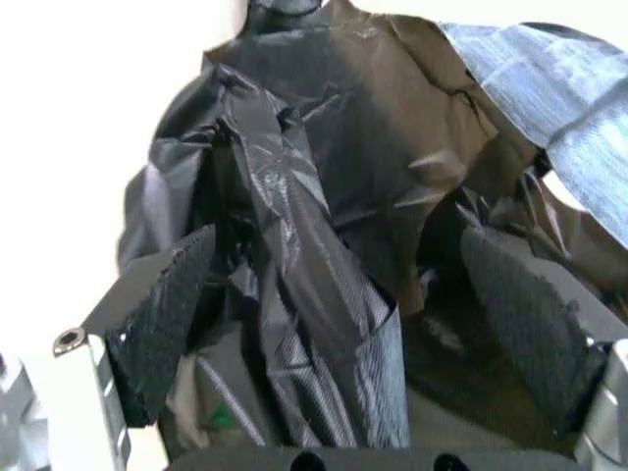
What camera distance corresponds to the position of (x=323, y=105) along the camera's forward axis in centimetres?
22.8

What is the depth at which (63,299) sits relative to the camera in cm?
24.1

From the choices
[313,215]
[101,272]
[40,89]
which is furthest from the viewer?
[101,272]

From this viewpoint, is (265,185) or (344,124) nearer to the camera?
(265,185)

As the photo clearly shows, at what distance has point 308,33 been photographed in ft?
0.71

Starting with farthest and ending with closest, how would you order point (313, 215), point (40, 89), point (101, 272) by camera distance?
point (101, 272), point (40, 89), point (313, 215)

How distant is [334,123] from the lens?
9.21 inches

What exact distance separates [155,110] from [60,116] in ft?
0.19

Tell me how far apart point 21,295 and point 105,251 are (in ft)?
0.19

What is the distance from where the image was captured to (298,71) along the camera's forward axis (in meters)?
0.22

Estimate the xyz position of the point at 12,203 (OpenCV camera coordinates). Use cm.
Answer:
(-20.2, -1.8, 20.5)

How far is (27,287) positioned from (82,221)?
0.175 feet

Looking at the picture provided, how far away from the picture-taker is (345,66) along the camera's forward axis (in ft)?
0.75

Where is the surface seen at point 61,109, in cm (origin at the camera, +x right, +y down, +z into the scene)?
(-16.6, -6.4, 20.1)

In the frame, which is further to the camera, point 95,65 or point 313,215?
point 95,65

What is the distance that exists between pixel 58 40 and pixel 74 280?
12.9cm

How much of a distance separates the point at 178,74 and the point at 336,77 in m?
0.12

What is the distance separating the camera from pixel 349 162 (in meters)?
0.24

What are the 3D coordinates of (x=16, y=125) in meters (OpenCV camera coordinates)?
(-0.187, -0.054, 0.193)

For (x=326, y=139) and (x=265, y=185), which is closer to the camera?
(x=265, y=185)

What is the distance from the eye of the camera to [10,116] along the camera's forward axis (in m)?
0.19

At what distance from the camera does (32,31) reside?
182 millimetres

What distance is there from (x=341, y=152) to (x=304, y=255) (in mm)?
121
